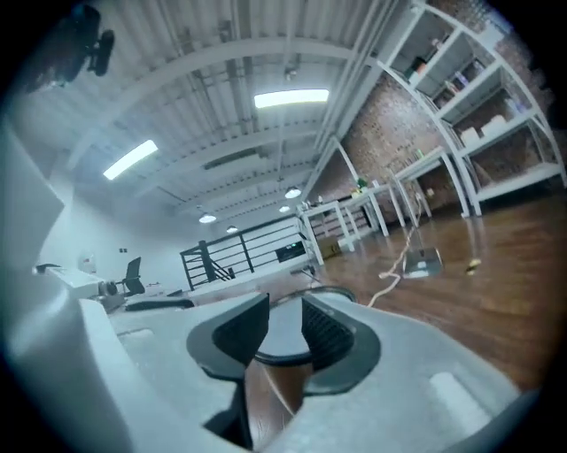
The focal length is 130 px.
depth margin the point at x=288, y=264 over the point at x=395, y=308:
2.08 metres
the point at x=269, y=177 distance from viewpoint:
4.35 metres
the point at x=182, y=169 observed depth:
2.30 metres
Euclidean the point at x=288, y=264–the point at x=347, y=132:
3.27 metres
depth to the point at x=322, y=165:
4.21 metres
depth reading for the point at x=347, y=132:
2.57 metres
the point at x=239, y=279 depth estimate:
2.36 metres
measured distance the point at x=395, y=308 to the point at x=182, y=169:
3.64 metres
